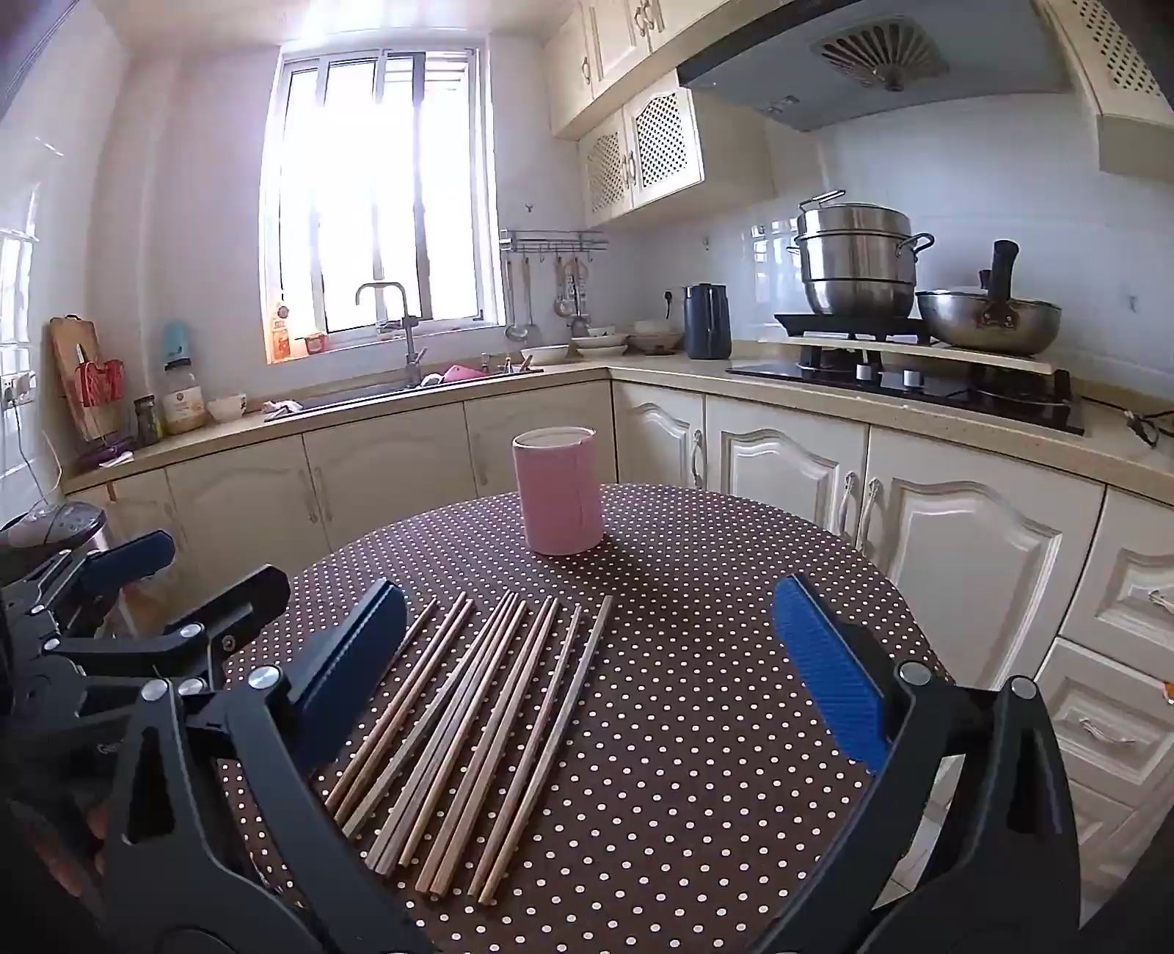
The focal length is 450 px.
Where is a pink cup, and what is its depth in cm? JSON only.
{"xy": [552, 459], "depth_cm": 41.8}
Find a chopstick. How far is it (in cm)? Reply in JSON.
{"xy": [601, 621], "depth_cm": 32.5}
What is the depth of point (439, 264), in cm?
165.0
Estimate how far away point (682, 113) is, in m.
1.10
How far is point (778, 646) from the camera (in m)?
0.28
